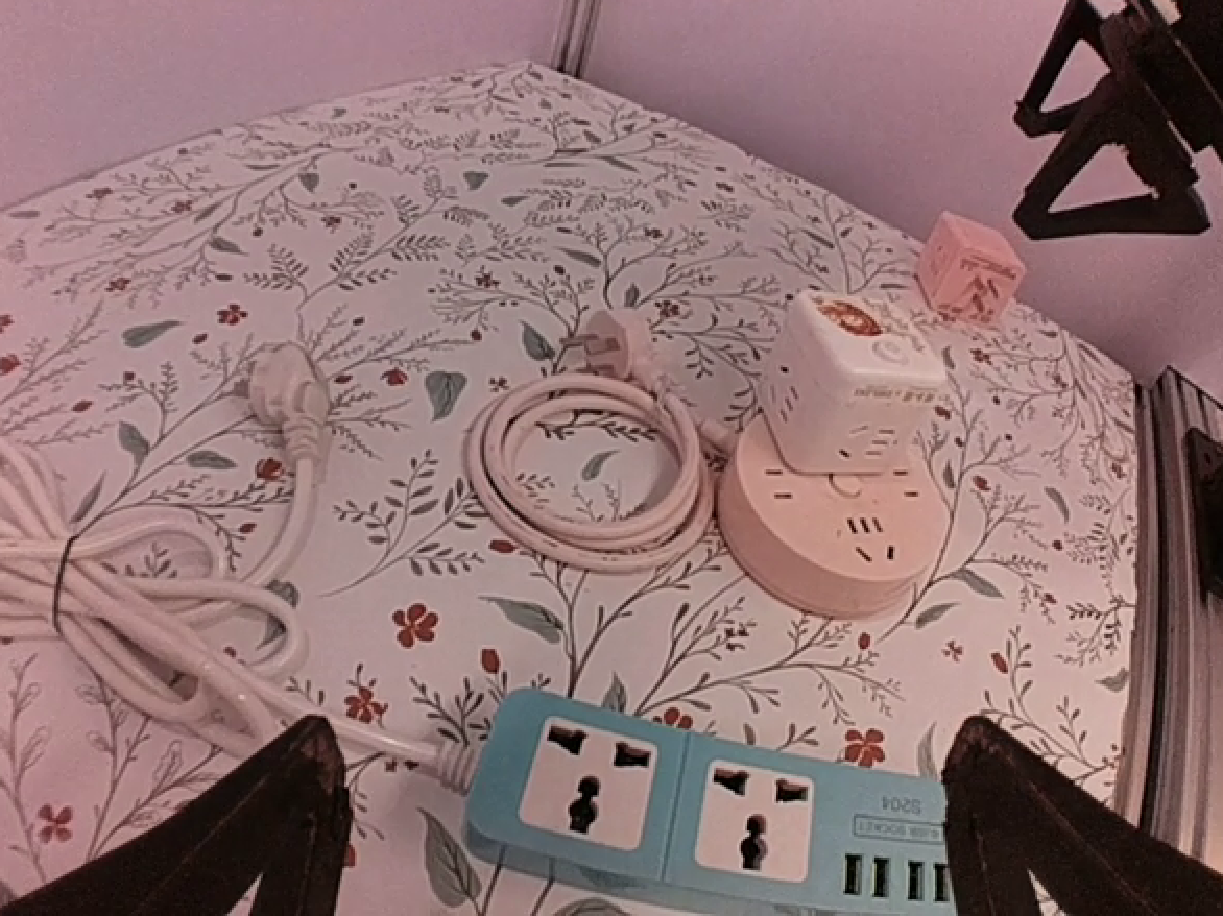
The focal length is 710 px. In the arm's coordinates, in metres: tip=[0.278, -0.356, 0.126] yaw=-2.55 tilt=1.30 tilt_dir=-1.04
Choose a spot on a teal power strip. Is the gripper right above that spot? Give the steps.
Teal power strip: pixel (600, 800)
Going straight down, the gripper lands at: (540, 899)
Gap right in the picture ≈ 0.010 m
Gap up in the picture ≈ 0.026 m
Picture right, in the arm's axes = (cos(yaw), sin(yaw)) = (cos(-2.55), sin(-2.55)) = (-0.830, -0.558)
Picture up, in the arm's axes = (-sin(yaw), cos(yaw)) = (0.558, -0.830)
Move = gap right * picture right + gap up * picture up = 0.010 * (-0.830, -0.558) + 0.026 * (0.558, -0.830) = (0.006, -0.027) m
New position = tip + move = (0.278, -0.356) + (0.006, -0.027) = (0.284, -0.383) m
Length of the move = sqrt(0.006^2 + (-0.027)^2) = 0.028 m
Lined up (within 0.02 m)? 0.028 >= 0.02, so no
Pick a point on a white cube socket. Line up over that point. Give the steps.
White cube socket: pixel (854, 378)
Going straight down, the gripper lands at: (540, 899)
Gap right in the picture ≈ 0.089 m
Gap up in the picture ≈ 0.167 m
Picture right, in the arm's axes = (cos(yaw), sin(yaw)) = (cos(-2.55), sin(-2.55)) = (-0.830, -0.558)
Picture up, in the arm's axes = (-sin(yaw), cos(yaw)) = (0.558, -0.830)
Move = gap right * picture right + gap up * picture up = 0.089 * (-0.830, -0.558) + 0.167 * (0.558, -0.830) = (0.019, -0.188) m
New position = tip + move = (0.278, -0.356) + (0.019, -0.188) = (0.297, -0.544) m
Length of the move = sqrt(0.019^2 + (-0.188)^2) = 0.189 m
Already lined up (within 0.02 m)? 0.189 >= 0.02, so no
